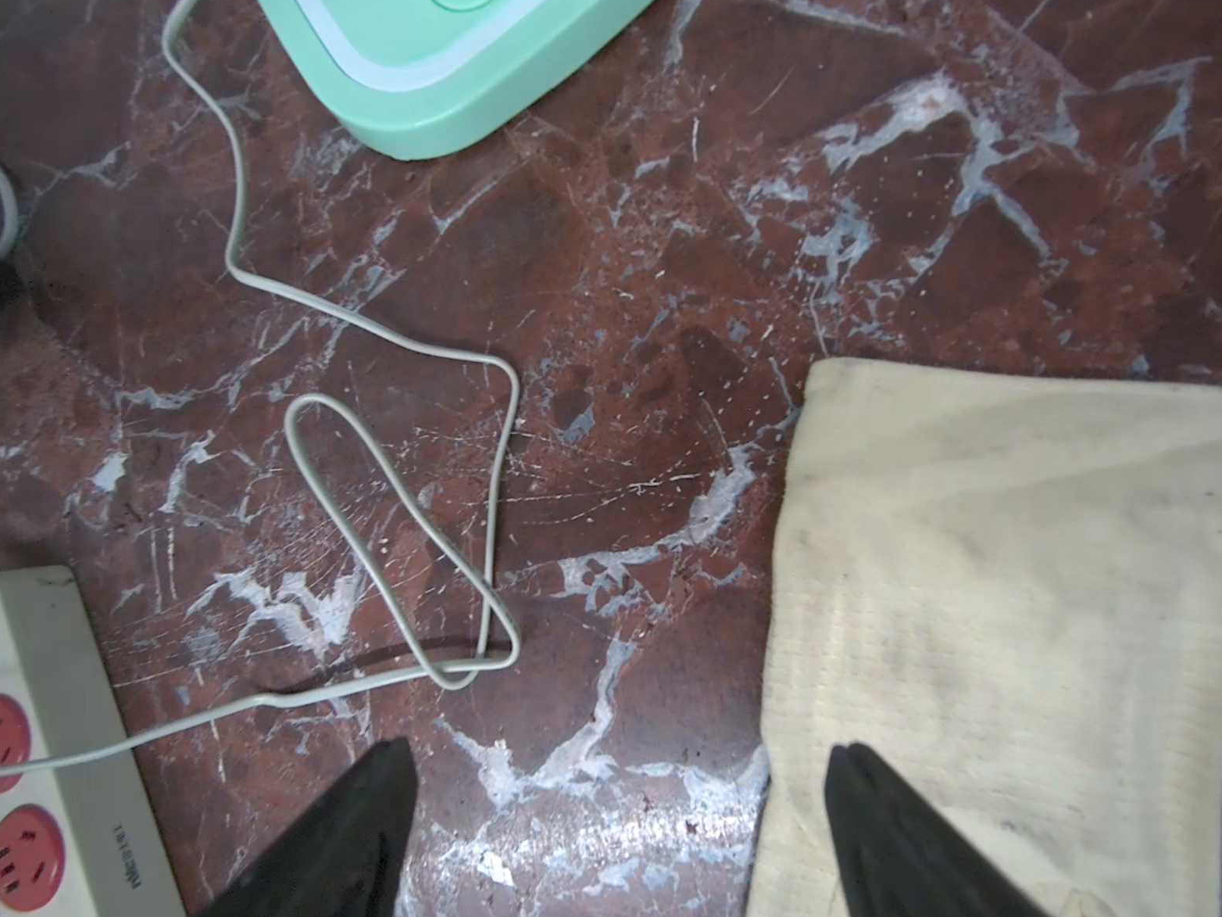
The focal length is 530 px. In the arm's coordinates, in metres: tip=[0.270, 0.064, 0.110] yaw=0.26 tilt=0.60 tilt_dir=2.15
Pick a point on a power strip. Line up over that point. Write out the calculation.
Power strip: pixel (68, 835)
Where the gripper would land: (676, 638)
Gap right in the picture ≈ -0.238 m
Gap up in the picture ≈ -0.078 m
Picture right, in the arm's axes = (cos(yaw), sin(yaw)) = (cos(0.26), sin(0.26)) = (0.966, 0.257)
Picture up, in the arm's axes = (-sin(yaw), cos(yaw)) = (-0.257, 0.966)
Move = gap right * picture right + gap up * picture up = -0.238 * (0.966, 0.257) + (-0.078) * (-0.257, 0.966) = (-0.210, -0.137) m
Target = tip + move = (0.270, 0.064) + (-0.210, -0.137) = (0.060, -0.073) m
Length of the move = sqrt((-0.210)^2 + (-0.137)^2) = 0.251 m
Lined up to begin with (within 0.02 m)? 0.251 >= 0.02, so no
